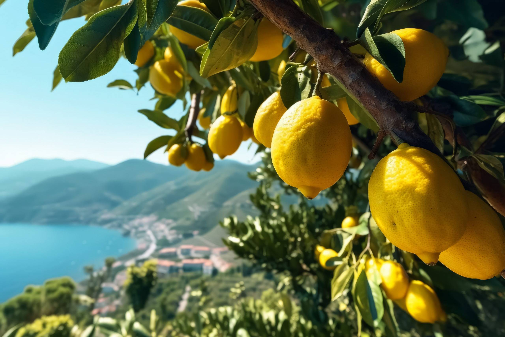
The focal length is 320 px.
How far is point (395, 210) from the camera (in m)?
0.253
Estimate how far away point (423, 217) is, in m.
0.242
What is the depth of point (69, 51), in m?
0.292
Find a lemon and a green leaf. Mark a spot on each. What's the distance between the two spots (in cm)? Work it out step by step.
Lemon: pixel (417, 202), depth ≈ 24.6 cm
Green leaf: pixel (230, 45), depth ≈ 33.3 cm
Offset in the image plane ≈ 21.4 cm
Depth offset = 33.3 − 24.6 = 8.7 cm
Distance = √(offset in the image plane² + depth offset²) = √(21.4² + 8.7²) = 23.1 cm
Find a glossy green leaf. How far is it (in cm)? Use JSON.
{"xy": [386, 51], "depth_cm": 26.9}
